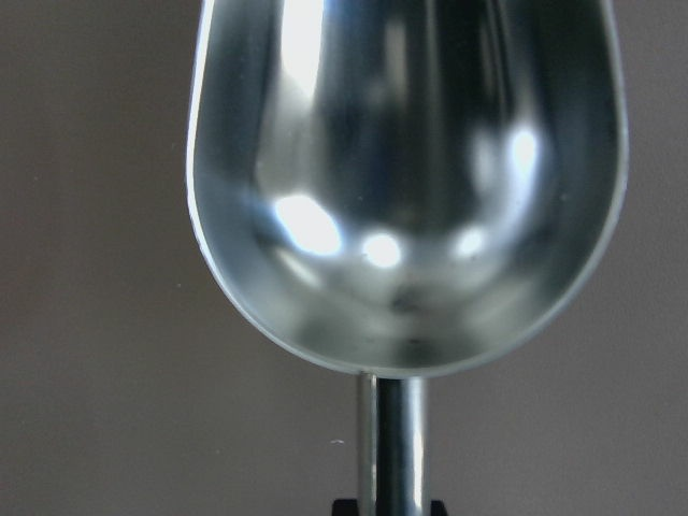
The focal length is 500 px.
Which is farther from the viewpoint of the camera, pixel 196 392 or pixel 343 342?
pixel 196 392

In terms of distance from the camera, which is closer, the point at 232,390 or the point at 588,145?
the point at 588,145

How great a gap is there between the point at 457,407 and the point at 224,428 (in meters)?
0.107

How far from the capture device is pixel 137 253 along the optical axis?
0.219 m

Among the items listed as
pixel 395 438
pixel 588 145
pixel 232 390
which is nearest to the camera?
pixel 395 438

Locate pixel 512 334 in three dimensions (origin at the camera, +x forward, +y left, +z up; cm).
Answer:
(12.5, -4.2, -2.0)

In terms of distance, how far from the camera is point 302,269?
140 millimetres

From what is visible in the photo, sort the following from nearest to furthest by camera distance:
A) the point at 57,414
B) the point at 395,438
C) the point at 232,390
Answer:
the point at 395,438 < the point at 232,390 < the point at 57,414

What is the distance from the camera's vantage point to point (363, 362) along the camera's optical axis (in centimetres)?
11.4

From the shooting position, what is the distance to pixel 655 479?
0.627ft

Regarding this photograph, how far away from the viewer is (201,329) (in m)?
0.221

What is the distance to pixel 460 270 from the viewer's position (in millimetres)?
139

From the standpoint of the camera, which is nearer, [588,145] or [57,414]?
[588,145]

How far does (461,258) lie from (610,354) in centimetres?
8.7

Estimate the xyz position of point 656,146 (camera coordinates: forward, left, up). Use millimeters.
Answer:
(166, -104, 37)

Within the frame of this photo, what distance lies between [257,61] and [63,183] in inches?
5.04

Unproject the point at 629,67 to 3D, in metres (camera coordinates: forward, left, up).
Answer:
(0.163, -0.093, 0.062)

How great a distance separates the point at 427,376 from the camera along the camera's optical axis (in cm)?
11.7

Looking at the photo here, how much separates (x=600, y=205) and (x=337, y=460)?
0.504ft

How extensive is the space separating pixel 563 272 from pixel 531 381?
0.076 metres

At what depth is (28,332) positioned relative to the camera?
0.243 m

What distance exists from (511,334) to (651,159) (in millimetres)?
91

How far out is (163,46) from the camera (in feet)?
0.642
